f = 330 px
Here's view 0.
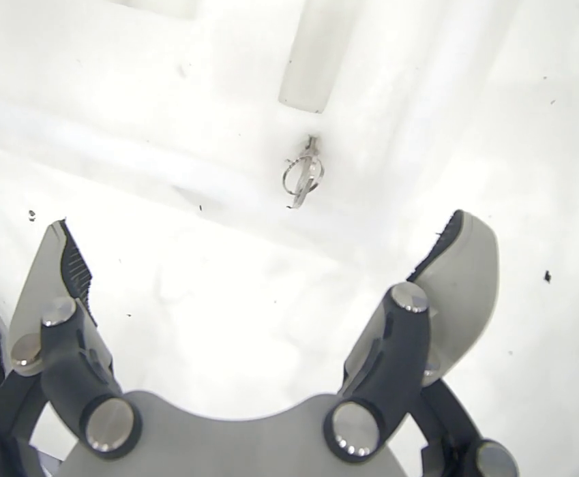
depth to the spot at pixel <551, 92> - 6.6 inches
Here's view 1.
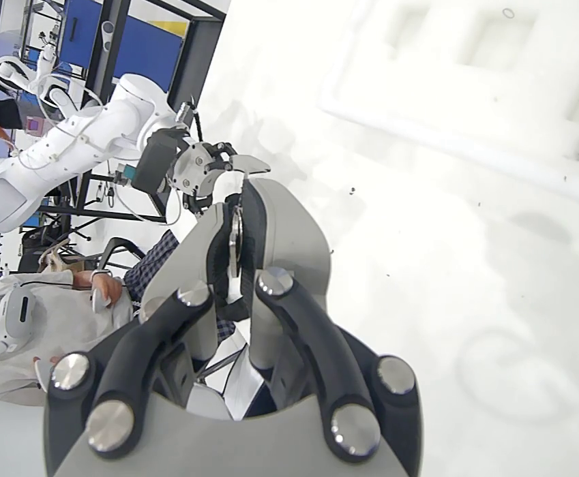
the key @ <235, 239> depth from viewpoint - 4.5 inches
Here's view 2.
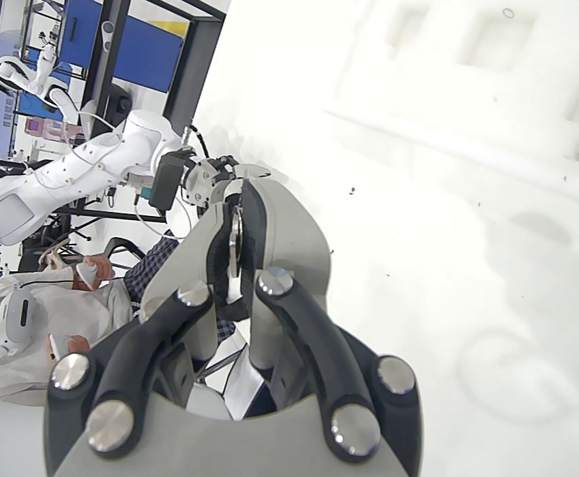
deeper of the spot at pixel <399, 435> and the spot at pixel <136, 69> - the spot at pixel <136, 69>
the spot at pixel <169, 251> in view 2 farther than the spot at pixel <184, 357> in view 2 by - 30.1 inches
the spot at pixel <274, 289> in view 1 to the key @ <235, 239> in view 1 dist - 1.4 inches
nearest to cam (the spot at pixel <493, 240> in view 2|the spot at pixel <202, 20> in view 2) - the spot at pixel <493, 240> in view 2
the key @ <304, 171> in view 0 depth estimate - 6.2 inches
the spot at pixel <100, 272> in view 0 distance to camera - 9.2 inches
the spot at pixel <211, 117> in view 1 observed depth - 26.0 inches
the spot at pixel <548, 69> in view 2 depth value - 9.8 inches
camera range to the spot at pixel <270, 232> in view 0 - 8.3 inches
